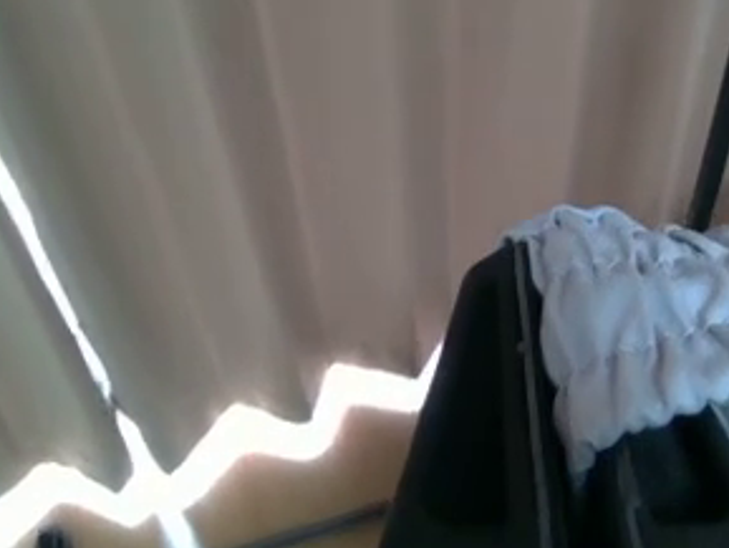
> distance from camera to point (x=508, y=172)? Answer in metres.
1.081 metres, roughly.
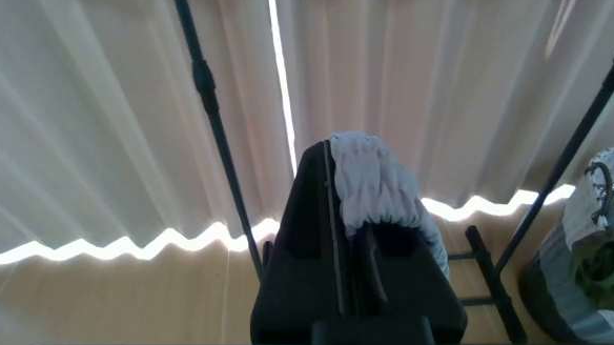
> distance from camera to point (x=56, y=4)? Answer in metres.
0.756 metres, roughly.
